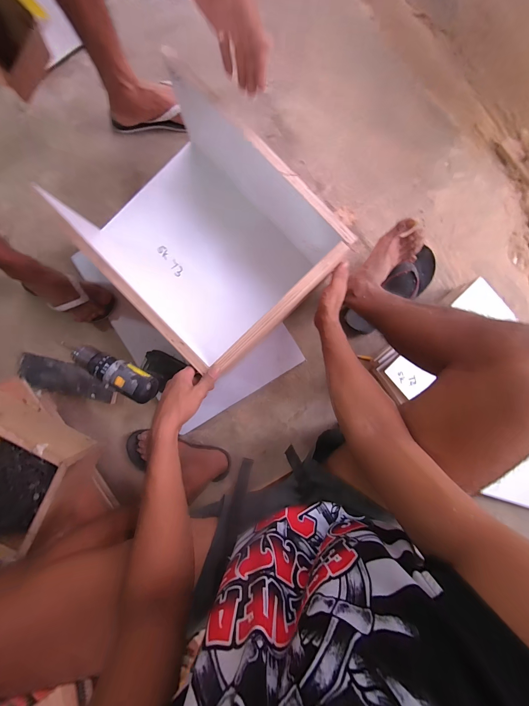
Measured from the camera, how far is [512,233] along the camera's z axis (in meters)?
0.76

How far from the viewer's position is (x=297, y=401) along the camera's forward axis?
71.4 cm

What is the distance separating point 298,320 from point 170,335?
0.33 meters

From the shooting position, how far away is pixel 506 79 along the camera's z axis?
2.629ft

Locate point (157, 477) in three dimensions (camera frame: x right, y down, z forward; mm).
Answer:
(-150, 174, 380)

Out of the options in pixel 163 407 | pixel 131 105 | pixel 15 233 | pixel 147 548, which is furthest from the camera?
pixel 15 233

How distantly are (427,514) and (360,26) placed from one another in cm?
114.5

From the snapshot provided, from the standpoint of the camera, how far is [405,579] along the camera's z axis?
213 millimetres

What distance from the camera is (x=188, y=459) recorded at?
0.60 m

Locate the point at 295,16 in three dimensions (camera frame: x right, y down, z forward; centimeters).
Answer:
(7.7, -84.2, 67.9)

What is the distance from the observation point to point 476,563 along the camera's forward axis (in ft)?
0.66

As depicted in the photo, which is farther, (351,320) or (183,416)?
(351,320)

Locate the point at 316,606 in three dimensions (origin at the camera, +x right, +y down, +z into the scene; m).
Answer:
(0.044, 0.213, 0.228)

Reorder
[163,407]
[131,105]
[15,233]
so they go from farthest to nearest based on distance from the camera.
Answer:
1. [15,233]
2. [131,105]
3. [163,407]

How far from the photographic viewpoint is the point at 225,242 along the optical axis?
0.68 m

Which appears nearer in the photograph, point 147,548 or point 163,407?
point 147,548

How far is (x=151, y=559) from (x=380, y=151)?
3.308ft

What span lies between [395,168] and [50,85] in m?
0.93

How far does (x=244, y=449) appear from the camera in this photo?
0.72 metres

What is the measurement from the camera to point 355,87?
70.8 cm

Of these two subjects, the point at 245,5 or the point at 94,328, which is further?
the point at 94,328

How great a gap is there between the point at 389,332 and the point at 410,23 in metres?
0.99

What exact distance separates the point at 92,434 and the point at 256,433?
0.43 m
